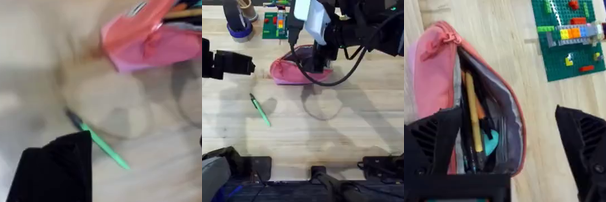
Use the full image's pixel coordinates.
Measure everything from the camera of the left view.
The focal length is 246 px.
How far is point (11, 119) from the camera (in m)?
0.35
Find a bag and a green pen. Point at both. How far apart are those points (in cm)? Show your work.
Bag: at (153, 46), depth ≈ 32.9 cm
Green pen: at (104, 148), depth ≈ 39.3 cm
Difference across the image ≈ 15.6 cm
Depth difference = 39.3 - 32.9 = 6.4 cm
Distance = sqrt(difference across the image^2 + depth difference^2) = sqrt(15.6^2 + 6.4^2) = 16.9 cm
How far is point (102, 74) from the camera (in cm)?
38.5
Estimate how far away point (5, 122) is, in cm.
34.6
